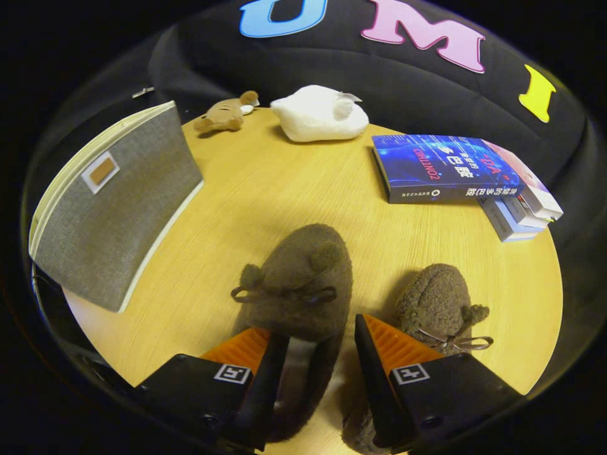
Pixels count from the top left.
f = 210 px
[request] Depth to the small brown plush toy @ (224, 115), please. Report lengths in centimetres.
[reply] Approximately 41.9 cm.
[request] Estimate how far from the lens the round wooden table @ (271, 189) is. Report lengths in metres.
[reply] Roughly 0.306 m.
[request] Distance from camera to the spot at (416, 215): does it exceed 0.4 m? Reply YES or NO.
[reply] NO.
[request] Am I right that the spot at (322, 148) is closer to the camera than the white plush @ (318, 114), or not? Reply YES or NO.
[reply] NO.
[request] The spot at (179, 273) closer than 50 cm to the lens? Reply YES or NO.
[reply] YES.
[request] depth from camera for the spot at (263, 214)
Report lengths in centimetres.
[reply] Depth: 27.4 cm.
